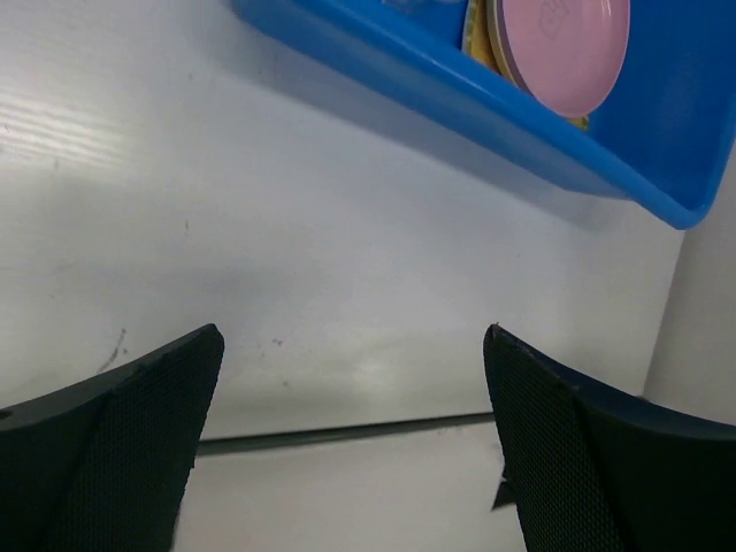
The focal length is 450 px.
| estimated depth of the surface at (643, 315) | 73.7 cm. |
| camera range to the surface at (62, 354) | 29.6 cm. |
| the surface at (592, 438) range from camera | 7.5 cm. |
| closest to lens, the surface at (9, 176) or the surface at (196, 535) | The surface at (9, 176). |
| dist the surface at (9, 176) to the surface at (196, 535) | 30.1 cm. |
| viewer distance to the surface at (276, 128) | 34.5 cm. |
